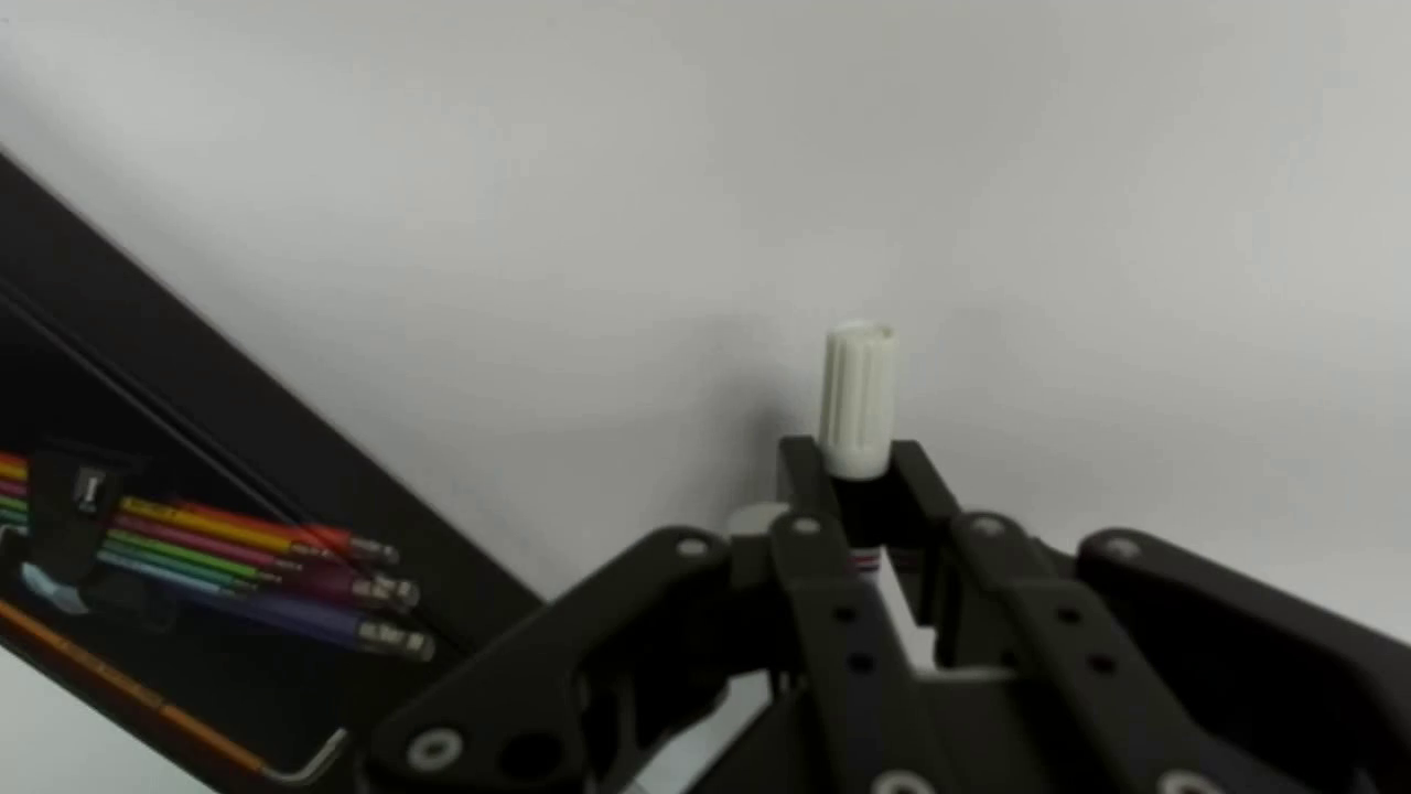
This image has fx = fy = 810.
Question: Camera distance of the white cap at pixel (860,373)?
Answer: 15.7 cm.

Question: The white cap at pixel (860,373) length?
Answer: 3.2 cm.

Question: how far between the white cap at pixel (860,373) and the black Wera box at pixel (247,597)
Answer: 15.5 cm.

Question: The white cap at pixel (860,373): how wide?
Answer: 1.4 cm.

